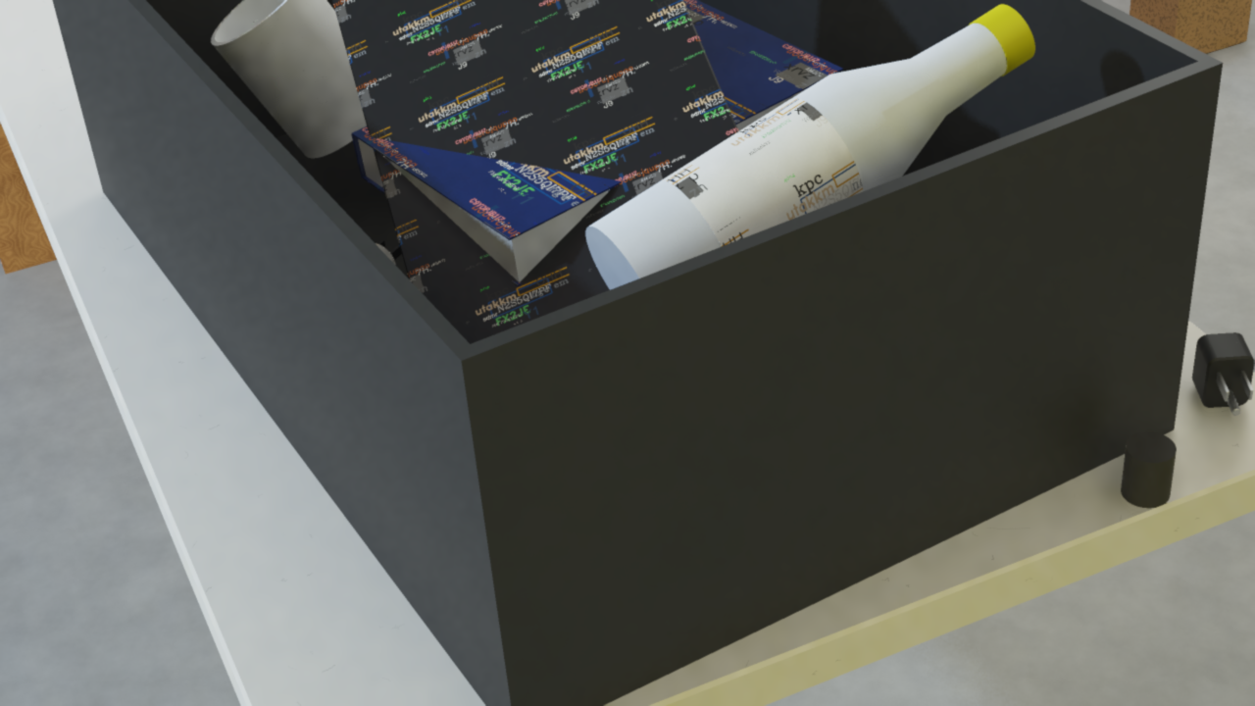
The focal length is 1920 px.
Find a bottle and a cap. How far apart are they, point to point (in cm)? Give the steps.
Bottle: at (808, 151), depth ≈ 86.8 cm
Cap: at (1148, 470), depth ≈ 96.3 cm
Difference across the image ≈ 23.4 cm
Depth difference = 96.3 - 86.8 = 9.5 cm
Straight-line distance = √(difference across the image² + depth difference²) = √(23.4² + 9.5²) = 25.3 cm
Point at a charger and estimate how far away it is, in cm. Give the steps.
Pixel: (1224, 371)
Edges: (1221, 406), (1225, 334)
Apparent size = √((1225 - 1221)² + (406 - 334)²) = 72 px
True size ≈ 3.9 cm
Depth = focal length · true size / apparent size = 1920 · 3.9 / 72 = 104.0 cm
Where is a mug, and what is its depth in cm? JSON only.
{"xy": [295, 69], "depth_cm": 117.4}
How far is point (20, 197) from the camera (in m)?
2.327
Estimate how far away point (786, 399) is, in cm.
85.4
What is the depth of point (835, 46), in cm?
117.1
